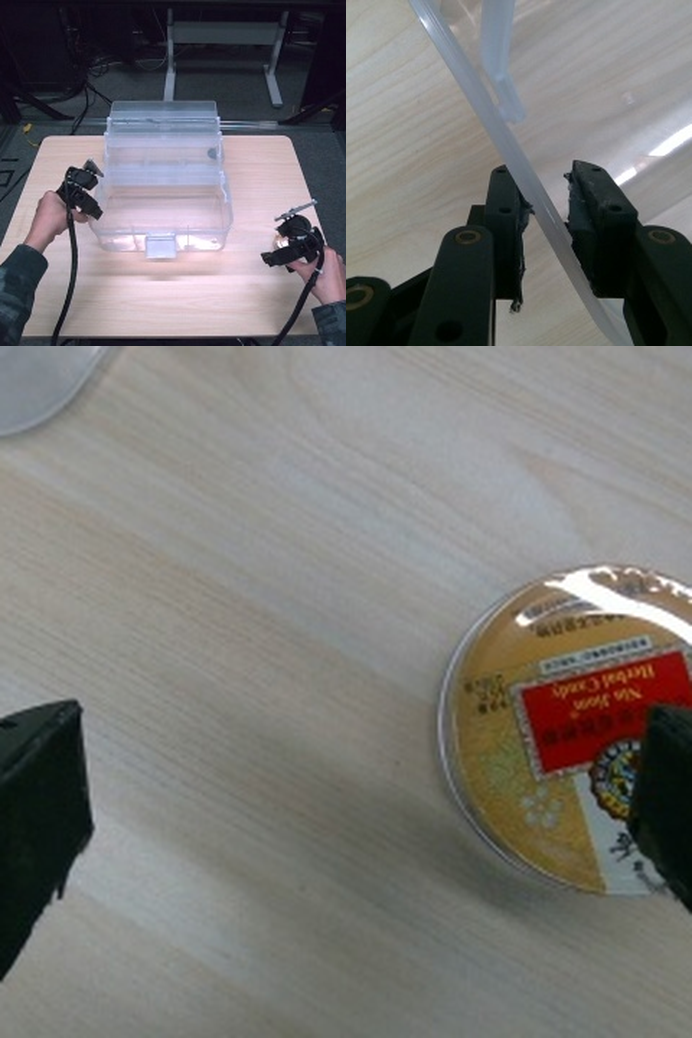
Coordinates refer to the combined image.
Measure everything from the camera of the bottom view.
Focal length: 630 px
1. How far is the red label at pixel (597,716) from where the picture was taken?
5.3 inches.
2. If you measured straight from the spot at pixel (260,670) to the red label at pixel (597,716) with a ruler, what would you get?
3.0 inches.
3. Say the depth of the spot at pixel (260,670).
6.1 inches.
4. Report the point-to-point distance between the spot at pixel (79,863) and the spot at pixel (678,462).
7.2 inches.
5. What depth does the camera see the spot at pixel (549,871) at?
5.1 inches.
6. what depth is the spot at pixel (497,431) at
6.5 inches.
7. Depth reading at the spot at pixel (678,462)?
6.6 inches.
